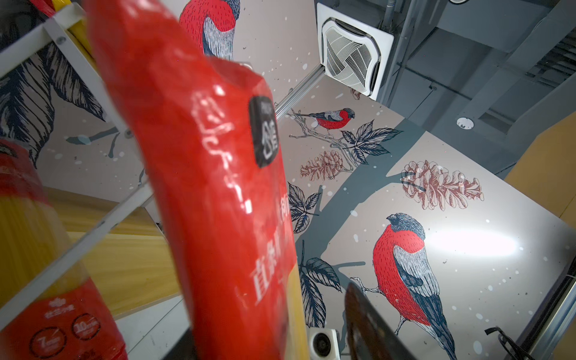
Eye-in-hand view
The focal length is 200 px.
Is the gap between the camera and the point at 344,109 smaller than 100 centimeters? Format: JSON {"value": true}
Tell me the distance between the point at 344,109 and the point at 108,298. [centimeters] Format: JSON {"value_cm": 85.1}
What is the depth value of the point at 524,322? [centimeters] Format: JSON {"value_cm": 53.9}
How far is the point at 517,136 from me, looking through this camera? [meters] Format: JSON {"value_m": 1.644}
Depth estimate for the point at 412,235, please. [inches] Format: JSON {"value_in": 25.4}
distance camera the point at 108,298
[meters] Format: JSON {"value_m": 0.233}
